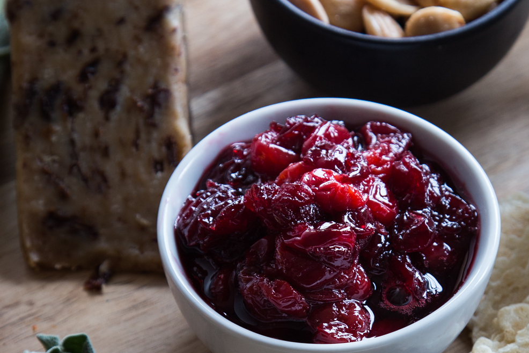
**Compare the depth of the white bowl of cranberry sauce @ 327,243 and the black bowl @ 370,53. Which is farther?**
The black bowl

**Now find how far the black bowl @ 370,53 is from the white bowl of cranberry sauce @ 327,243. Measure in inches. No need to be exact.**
About 4 inches

